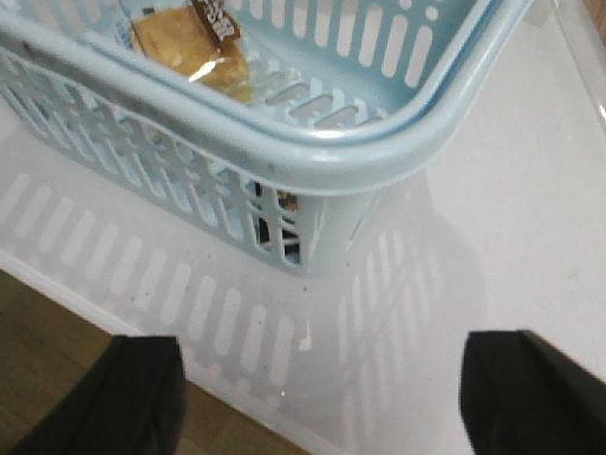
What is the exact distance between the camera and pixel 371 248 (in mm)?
394

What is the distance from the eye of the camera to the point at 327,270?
0.368 meters

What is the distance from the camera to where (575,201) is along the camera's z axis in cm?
41.7

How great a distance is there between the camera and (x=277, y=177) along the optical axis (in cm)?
20.8

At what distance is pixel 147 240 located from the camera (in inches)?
15.40

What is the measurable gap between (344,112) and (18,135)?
0.240 metres

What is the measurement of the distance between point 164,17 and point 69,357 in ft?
3.086

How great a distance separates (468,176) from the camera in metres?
0.424

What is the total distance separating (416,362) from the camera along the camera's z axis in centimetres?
35.8

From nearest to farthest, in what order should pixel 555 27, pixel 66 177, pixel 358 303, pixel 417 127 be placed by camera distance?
pixel 417 127 < pixel 358 303 < pixel 66 177 < pixel 555 27

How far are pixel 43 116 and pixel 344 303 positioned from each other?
0.733 feet

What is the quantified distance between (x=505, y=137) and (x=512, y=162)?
23 mm

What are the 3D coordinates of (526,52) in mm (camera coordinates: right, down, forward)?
(187, -146, 486)

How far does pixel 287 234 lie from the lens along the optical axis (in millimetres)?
358

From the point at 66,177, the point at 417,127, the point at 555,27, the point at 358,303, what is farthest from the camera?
the point at 555,27

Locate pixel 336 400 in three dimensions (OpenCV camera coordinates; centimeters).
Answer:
(2.0, 10.2, 34.6)

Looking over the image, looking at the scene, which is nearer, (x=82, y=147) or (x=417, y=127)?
(x=417, y=127)

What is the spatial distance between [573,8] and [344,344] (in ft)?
1.212

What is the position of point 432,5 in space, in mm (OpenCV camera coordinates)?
(82, -141, 368)

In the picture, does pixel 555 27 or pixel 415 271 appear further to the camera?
pixel 555 27

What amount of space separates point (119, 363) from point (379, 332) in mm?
281

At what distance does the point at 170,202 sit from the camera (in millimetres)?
381

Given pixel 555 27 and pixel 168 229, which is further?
pixel 555 27
